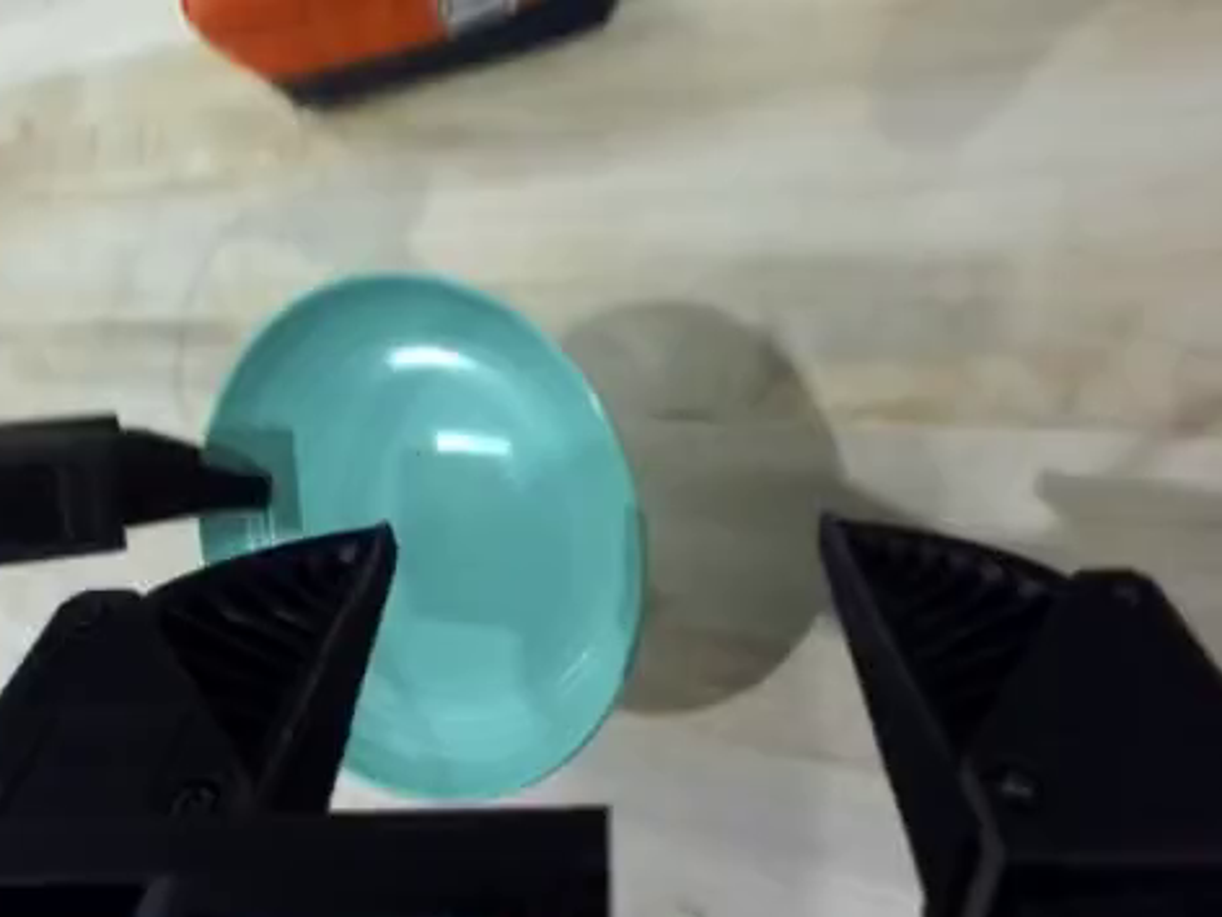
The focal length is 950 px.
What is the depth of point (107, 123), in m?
0.651
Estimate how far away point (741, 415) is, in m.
0.397
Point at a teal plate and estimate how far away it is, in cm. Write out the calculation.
Location: (412, 413)
Edges: (288, 311), (583, 743)
Apparent size = √((583 − 288)² + (743 − 311)²) = 523 px
Real size ≈ 17.0 cm
Depth = focal length × real size ÷ apparent size = 950 × 17.0 ÷ 523 = 30.9 cm
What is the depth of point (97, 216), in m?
0.650
